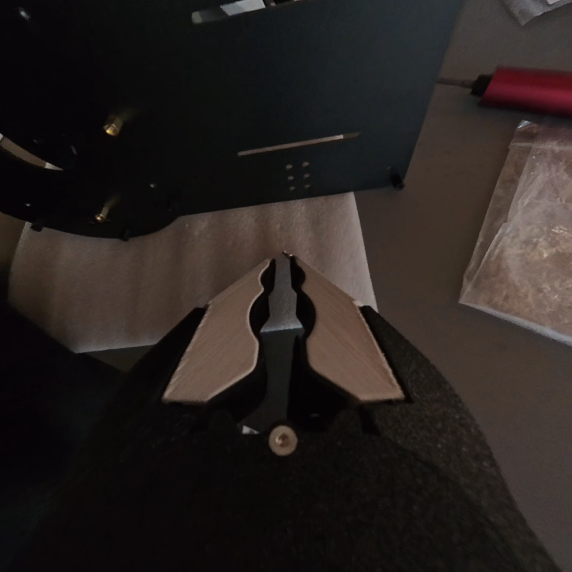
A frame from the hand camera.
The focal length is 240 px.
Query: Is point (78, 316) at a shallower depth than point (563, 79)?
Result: No.
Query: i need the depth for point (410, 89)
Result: Around 11 cm.
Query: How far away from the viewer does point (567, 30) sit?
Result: Around 16 cm.
